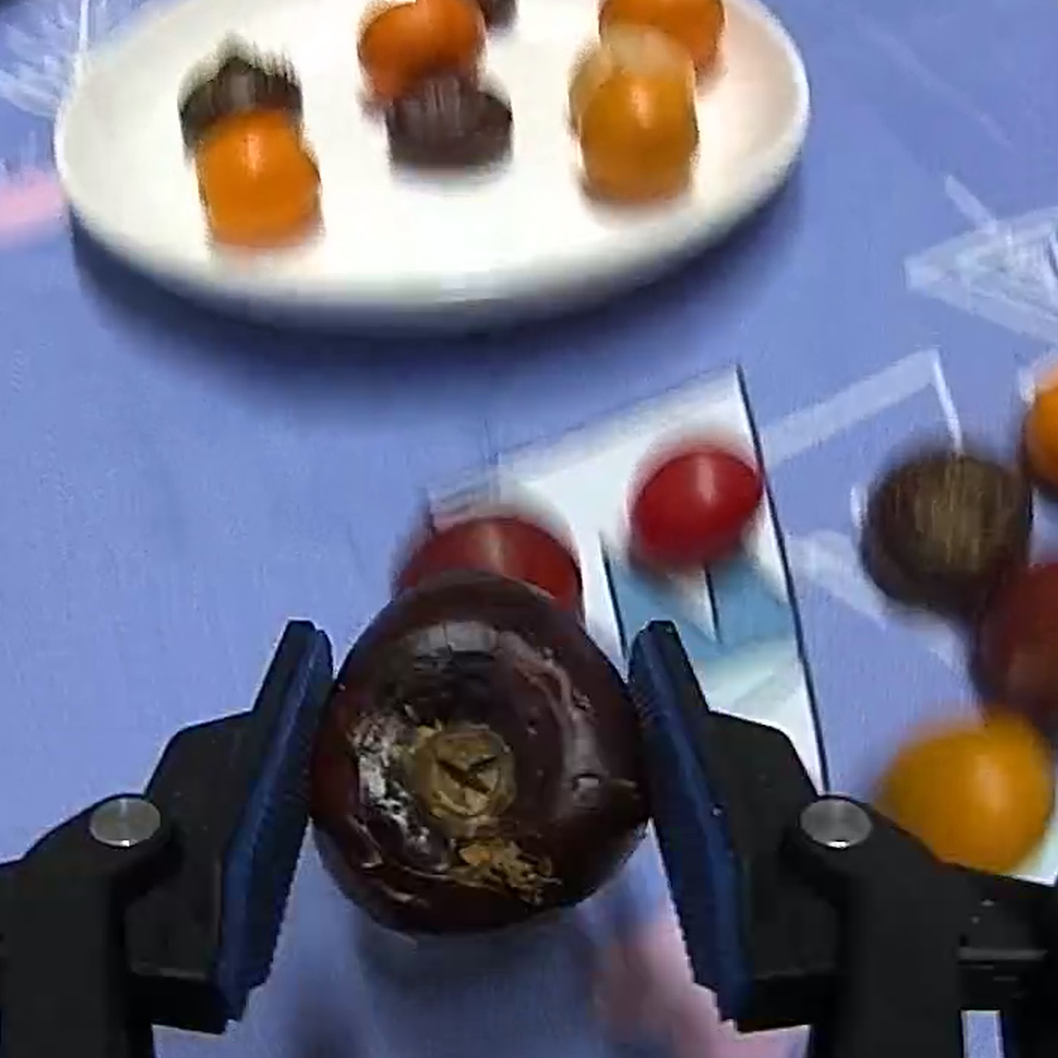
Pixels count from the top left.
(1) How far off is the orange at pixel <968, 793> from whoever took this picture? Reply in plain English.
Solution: Looking through the camera, the orange at pixel <968, 793> is about 13.6 cm away.
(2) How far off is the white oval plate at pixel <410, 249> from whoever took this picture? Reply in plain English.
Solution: Looking through the camera, the white oval plate at pixel <410, 249> is about 27.0 cm away.
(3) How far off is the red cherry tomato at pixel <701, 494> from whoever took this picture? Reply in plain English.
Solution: Looking through the camera, the red cherry tomato at pixel <701, 494> is about 19.0 cm away.
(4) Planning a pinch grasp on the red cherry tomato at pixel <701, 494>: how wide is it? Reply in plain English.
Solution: The red cherry tomato at pixel <701, 494> measures 2.9 cm across.
